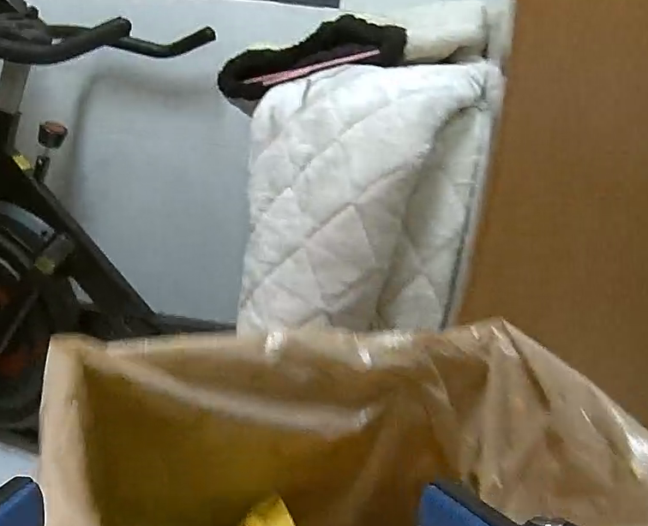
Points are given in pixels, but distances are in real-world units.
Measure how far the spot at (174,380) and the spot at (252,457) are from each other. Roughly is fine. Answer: 7 cm
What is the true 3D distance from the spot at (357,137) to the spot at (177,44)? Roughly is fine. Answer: 58 cm
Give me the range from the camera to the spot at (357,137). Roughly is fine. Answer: 82 cm
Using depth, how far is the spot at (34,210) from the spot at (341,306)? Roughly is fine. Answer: 64 cm
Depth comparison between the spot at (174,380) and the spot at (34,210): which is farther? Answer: the spot at (34,210)
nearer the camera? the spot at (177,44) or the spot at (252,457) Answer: the spot at (252,457)
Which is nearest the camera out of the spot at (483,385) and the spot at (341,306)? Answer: the spot at (483,385)
